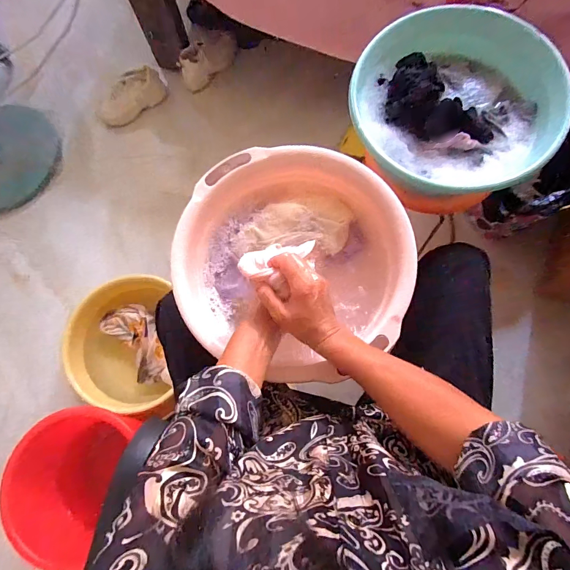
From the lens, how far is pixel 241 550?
0.224m

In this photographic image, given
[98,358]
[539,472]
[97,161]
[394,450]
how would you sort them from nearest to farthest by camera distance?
[539,472] < [394,450] < [98,358] < [97,161]

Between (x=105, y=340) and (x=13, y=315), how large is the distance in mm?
335

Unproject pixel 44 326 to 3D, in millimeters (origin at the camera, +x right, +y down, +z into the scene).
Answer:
(-744, 130, 1132)

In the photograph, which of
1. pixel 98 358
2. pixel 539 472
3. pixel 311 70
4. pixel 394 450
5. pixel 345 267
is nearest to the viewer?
pixel 539 472

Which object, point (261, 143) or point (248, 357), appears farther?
point (261, 143)

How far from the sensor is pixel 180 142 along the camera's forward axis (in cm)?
135.0

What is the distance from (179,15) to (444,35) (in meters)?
0.932

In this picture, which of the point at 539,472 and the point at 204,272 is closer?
the point at 539,472

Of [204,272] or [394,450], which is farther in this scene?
[204,272]

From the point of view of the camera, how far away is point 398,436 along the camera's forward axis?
17.18 inches

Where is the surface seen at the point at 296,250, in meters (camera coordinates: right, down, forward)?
(0.019, -0.056, 0.598)

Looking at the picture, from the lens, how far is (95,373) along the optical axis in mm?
1013

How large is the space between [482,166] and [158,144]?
1120 millimetres

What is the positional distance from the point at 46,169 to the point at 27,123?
0.152 metres

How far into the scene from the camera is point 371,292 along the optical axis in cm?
57.8

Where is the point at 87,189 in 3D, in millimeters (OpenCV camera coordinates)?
(-686, -331, 1291)

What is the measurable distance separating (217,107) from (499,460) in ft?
4.435

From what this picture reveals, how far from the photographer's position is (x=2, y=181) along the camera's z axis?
1.243 m

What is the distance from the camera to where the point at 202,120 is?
1336 mm

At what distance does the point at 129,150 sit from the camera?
133.7 cm

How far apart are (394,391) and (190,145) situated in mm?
1226

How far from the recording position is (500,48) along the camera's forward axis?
0.649 metres
